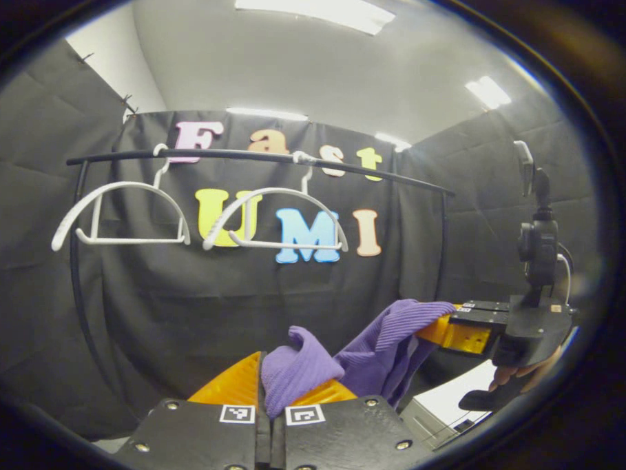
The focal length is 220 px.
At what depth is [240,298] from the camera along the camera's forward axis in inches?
37.35

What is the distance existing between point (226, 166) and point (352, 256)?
2.922 ft

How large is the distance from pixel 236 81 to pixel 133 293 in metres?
2.652

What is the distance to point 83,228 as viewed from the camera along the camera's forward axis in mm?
554

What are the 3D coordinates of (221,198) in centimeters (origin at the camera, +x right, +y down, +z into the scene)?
(-44.3, -21.0, 99.6)

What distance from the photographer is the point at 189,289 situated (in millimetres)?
851

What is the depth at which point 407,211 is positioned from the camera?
131.0 cm

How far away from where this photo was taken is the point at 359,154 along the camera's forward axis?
1390mm

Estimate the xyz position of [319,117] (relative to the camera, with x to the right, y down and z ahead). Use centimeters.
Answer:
(18.6, -197.7, 286.8)

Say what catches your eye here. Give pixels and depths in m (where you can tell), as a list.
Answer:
- black rail (238, 155): 0.346 m
- purple knit garment (376, 346)

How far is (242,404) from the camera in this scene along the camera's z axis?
0.226 ft

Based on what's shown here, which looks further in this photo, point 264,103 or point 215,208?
point 264,103

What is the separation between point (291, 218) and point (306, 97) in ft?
7.463

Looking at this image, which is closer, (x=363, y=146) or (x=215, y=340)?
(x=215, y=340)

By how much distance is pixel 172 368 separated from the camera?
0.732 metres

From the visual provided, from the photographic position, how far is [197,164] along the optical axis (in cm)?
97.4

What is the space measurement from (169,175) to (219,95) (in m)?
2.152

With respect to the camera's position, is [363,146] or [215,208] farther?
[363,146]
